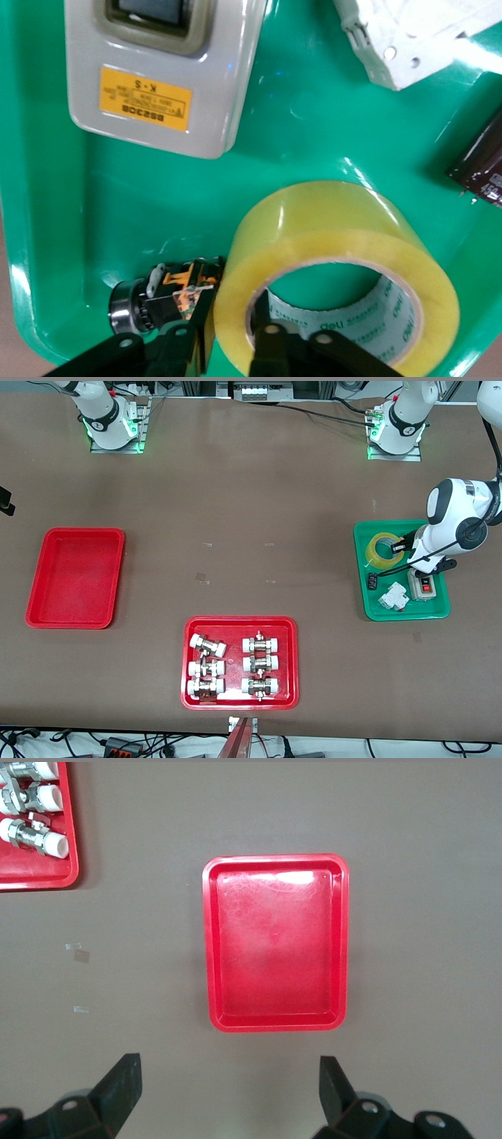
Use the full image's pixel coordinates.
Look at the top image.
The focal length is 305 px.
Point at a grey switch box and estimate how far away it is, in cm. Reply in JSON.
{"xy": [157, 71], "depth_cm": 9.4}
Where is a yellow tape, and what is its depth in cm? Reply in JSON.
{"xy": [337, 275], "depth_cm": 18.4}
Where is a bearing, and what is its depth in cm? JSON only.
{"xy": [128, 305], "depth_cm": 17.0}
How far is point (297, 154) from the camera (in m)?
0.15
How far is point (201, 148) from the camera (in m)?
0.10
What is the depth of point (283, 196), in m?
0.15
